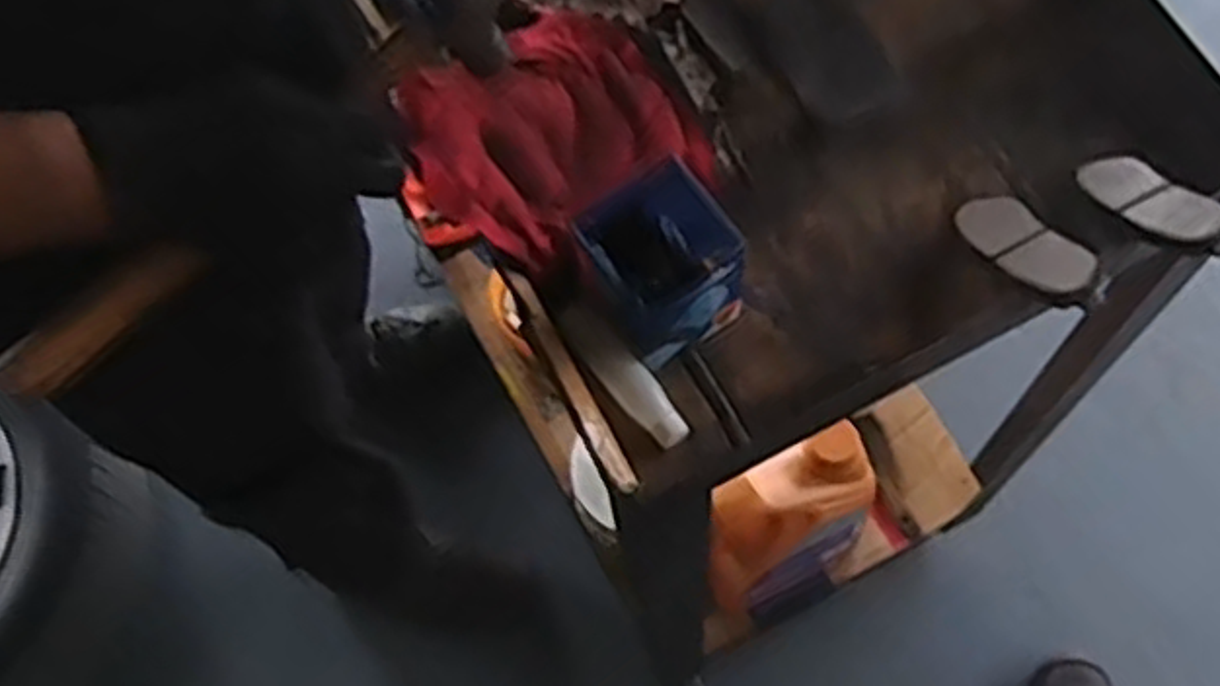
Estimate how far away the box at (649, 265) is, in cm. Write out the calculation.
Opposite edges: (612, 193), (709, 335)
True span ≈ 10.0 cm
Span in the image = √((709 − 612)² + (335 − 193)²) = 172 px
Focal length ≈ 1100 px
Distance from the camera = focal length × true span / span in the image = 1100 × 10.0 / 172 = 64.0 cm
